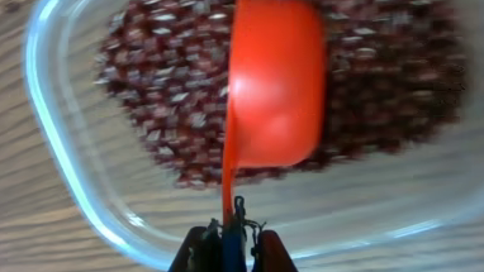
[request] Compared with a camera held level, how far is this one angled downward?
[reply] ~66°
